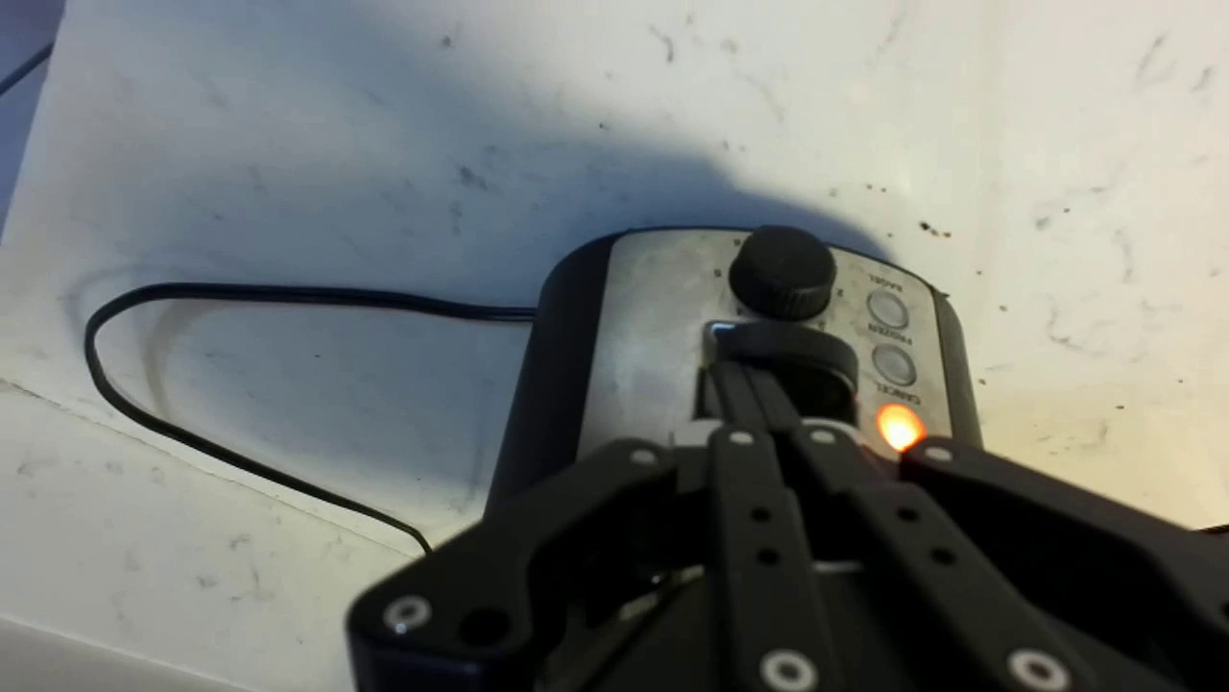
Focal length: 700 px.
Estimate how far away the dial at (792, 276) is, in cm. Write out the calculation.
Actual span ≈ 2.8 cm
Edge pixels: (733, 260), (832, 287)
Span in pixels = √((832 - 733)² + (287 - 260)²) = 103 px
Distance = focal length · actual span / span in pixels = 700 · 2.8 / 103 = 19.0 cm
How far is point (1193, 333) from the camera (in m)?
0.240
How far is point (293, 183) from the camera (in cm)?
24.7
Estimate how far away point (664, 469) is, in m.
0.117
